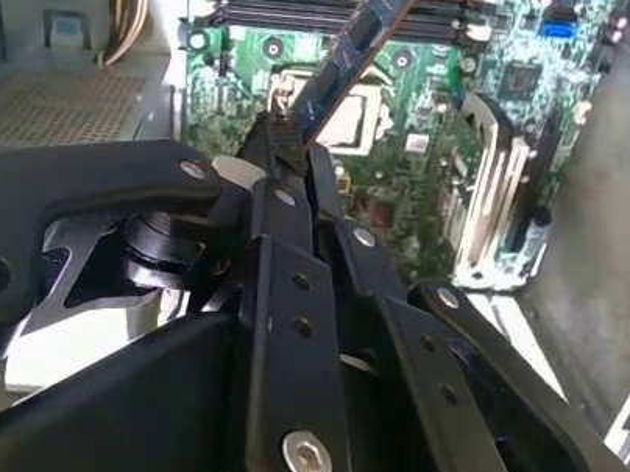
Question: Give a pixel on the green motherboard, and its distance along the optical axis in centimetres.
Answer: (x=395, y=169), 39.7cm

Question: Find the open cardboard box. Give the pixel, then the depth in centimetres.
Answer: I can't see the open cardboard box here.

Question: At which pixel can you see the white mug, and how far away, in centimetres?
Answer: I don't see a white mug.

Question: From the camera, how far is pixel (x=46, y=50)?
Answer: It's 34.3cm away.

